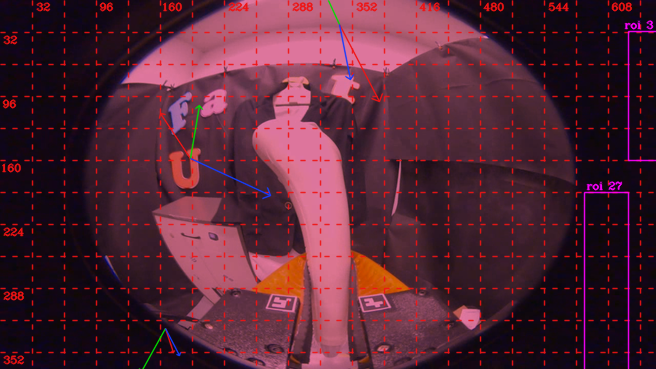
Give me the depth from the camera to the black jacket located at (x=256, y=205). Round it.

0.46 metres

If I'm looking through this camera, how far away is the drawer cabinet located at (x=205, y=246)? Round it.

0.46 metres

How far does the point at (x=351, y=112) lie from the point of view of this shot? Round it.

0.52 metres

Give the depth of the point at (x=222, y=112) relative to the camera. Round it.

0.77 metres

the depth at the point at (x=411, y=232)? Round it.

0.89 metres

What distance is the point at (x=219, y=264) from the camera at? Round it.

0.48 metres

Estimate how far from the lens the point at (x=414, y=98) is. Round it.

0.68 metres

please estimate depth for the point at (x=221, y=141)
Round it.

0.82 metres

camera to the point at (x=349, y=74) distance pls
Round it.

0.88 metres

